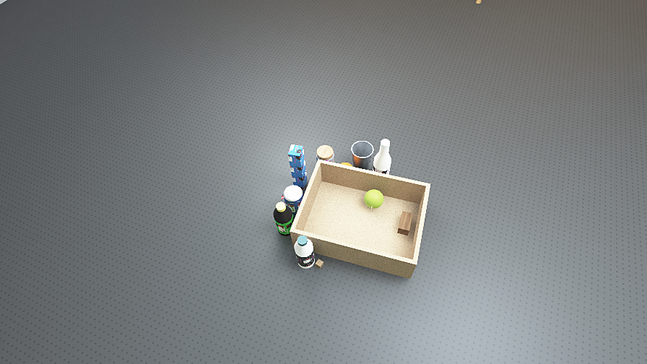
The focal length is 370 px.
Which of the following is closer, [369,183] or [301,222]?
[301,222]

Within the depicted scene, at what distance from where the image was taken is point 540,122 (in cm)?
153.9

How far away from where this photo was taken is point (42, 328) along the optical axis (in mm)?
1132

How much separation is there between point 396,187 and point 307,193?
0.317 metres

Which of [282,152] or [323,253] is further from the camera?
[282,152]

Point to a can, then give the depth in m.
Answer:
(293, 198), 1.225 m

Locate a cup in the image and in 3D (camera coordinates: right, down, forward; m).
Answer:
[362,152], at (0.149, -0.116, 1.414)

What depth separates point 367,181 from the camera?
1316 mm

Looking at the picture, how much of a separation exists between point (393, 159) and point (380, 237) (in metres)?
0.354

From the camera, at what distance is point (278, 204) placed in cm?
117.7

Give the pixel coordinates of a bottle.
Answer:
(383,158)

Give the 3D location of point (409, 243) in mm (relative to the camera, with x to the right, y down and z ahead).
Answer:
(294, 208, 1247)

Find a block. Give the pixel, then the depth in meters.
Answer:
(405, 223), 1.248 meters

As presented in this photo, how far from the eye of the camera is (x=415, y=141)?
59.19 inches

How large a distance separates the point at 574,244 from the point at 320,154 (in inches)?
35.81

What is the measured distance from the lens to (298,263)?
3.982 feet

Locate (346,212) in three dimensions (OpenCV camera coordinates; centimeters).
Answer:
(8.2, 11.1, 132.3)

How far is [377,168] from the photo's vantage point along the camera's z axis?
1288 mm

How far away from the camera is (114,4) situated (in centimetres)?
219.5

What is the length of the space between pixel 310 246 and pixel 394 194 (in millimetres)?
393
